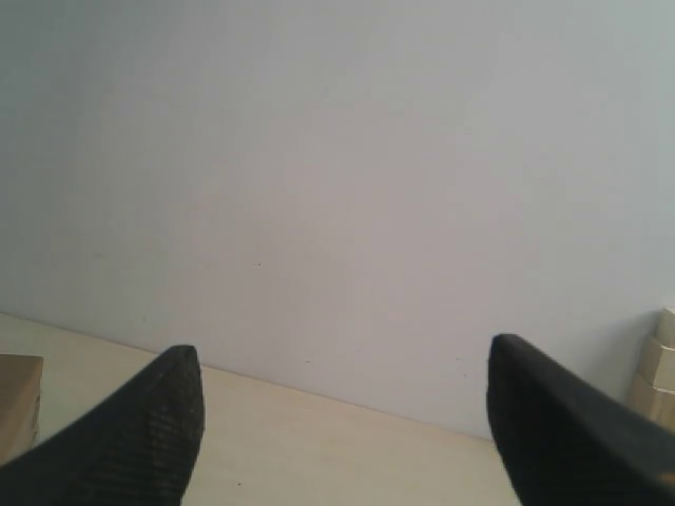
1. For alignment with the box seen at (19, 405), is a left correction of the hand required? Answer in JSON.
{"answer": true}
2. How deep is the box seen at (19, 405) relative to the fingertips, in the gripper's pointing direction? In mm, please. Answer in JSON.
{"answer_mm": 226}
